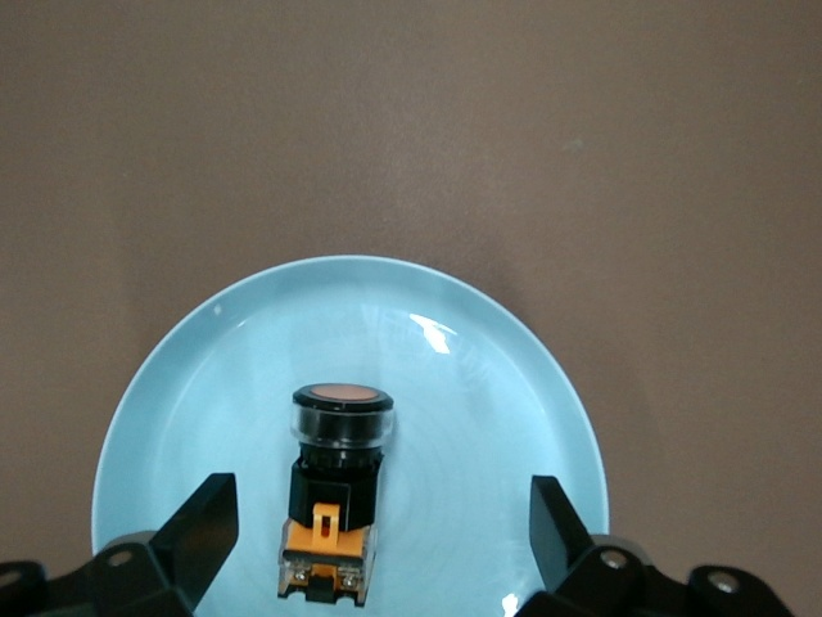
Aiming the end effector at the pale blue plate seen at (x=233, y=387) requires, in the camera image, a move up.
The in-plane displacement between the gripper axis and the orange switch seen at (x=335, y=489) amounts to 0.015 metres left and 0.006 metres up.
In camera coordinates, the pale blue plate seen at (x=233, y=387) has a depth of 0.198 metres.
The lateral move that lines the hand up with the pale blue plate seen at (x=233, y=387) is 0.062 metres left.
